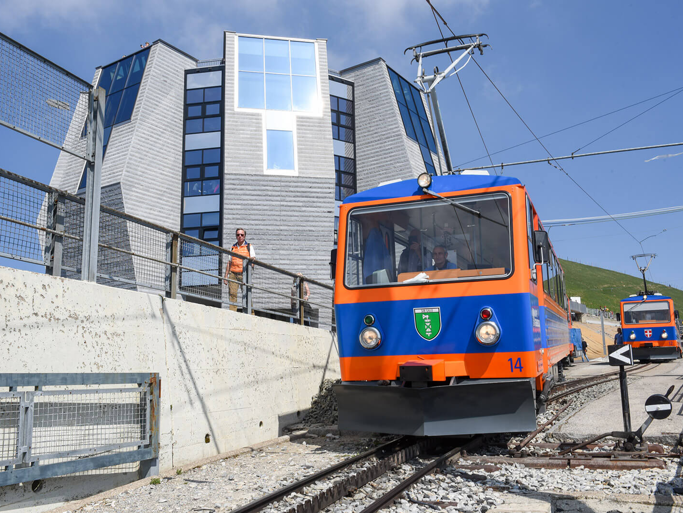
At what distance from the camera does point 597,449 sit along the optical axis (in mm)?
7383

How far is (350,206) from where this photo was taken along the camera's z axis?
8015 mm

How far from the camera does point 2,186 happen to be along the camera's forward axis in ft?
16.5

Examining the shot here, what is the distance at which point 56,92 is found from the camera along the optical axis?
5733 millimetres

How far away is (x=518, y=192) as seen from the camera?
7.30m

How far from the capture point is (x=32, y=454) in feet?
15.4

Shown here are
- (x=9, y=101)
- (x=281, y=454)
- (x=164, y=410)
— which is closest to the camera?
(x=9, y=101)

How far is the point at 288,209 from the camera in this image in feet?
74.6

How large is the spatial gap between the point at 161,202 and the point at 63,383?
18.8 m

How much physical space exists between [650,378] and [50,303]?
46.9 feet

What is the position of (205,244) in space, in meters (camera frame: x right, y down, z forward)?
(-1.91, -0.17, 8.34)

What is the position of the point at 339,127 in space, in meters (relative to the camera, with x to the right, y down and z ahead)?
(-0.08, -5.73, 26.41)

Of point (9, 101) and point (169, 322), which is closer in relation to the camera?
point (9, 101)

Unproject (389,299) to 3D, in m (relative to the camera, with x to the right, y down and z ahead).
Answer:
(0.60, 0.53, 7.38)

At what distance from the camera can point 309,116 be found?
931 inches

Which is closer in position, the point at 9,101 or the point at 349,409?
the point at 9,101

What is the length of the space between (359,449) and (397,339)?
5.90 ft

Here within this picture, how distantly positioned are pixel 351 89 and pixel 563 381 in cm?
1632

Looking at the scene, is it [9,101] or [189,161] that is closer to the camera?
[9,101]

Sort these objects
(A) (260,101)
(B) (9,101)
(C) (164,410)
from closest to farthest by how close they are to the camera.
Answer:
(B) (9,101), (C) (164,410), (A) (260,101)

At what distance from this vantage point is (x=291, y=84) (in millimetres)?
24039

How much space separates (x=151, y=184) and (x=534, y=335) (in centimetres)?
1865

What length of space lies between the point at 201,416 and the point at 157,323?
53.6 inches
